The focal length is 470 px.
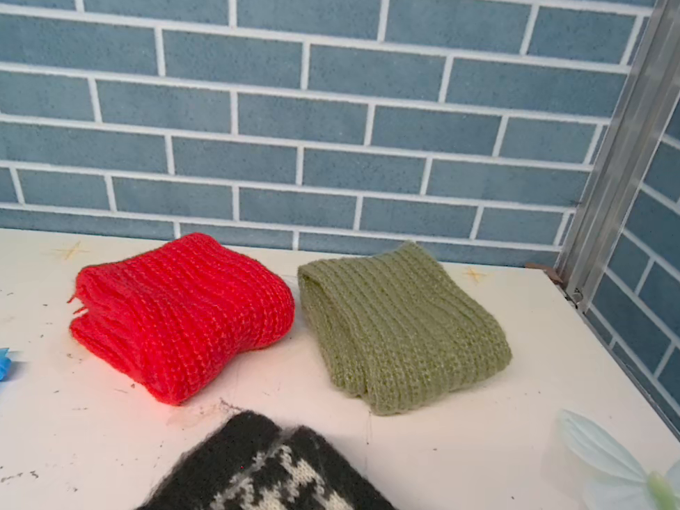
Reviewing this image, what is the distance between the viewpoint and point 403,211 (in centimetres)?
48.6

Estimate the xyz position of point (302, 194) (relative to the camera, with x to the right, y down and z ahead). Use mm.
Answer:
(-38, -52, 469)

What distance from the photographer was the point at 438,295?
0.319 meters

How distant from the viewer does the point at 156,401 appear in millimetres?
271

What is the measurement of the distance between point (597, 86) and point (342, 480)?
41.5 centimetres

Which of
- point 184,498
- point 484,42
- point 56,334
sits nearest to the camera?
point 184,498

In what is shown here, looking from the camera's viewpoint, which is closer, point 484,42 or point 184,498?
point 184,498

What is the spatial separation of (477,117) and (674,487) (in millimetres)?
310

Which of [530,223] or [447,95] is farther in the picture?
[530,223]

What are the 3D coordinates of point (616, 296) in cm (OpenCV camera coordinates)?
(26.9, 4.1, 47.7)

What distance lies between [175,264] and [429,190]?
0.871 ft

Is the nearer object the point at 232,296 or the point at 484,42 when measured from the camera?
the point at 232,296

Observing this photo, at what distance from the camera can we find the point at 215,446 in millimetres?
204

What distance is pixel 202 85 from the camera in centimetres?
42.2

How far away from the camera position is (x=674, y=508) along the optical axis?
259 millimetres

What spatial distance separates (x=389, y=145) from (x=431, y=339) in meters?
0.221

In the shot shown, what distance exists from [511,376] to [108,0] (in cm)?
41.3

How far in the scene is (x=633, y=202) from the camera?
46.9 centimetres

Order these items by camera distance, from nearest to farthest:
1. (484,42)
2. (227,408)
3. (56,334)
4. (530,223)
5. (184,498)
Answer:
(184,498)
(227,408)
(56,334)
(484,42)
(530,223)

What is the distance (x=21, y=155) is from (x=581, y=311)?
575 millimetres

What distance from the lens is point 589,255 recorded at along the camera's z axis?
49.6 centimetres

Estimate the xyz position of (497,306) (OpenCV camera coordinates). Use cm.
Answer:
(13.6, 4.4, 41.6)

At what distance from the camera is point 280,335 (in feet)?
1.043
